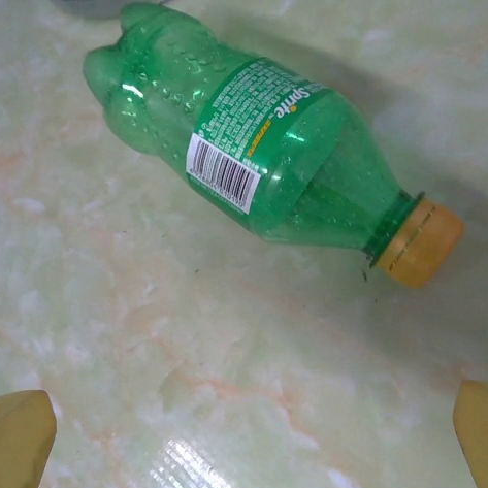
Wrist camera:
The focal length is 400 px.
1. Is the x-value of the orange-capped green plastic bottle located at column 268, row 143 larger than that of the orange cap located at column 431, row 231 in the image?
no
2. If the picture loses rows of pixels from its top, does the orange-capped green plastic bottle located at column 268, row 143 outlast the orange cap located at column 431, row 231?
no
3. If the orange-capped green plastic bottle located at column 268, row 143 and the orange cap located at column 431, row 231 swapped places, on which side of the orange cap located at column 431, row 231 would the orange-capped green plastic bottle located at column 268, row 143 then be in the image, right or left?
right
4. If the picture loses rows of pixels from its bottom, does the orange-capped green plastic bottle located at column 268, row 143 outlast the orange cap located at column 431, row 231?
yes
